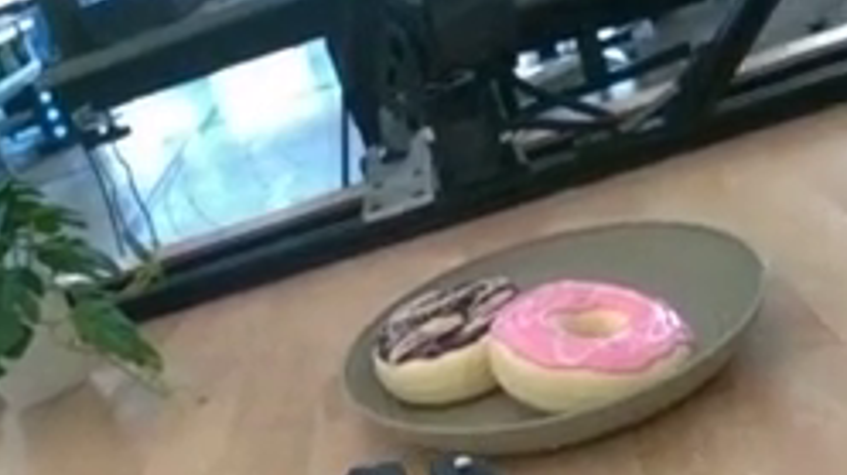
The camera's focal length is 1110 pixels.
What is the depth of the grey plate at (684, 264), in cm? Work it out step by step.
Actual span: about 18.9 cm
Edges: (352, 400), (762, 283)
Apparent span = sqrt((762 - 352)^2 + (400 - 283)^2) = 426 px
Depth = focal length * actual span / apparent span = 1110 * 18.9 / 426 = 49.2 cm
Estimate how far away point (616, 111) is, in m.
0.743
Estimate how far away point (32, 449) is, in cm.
63.8
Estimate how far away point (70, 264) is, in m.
0.683
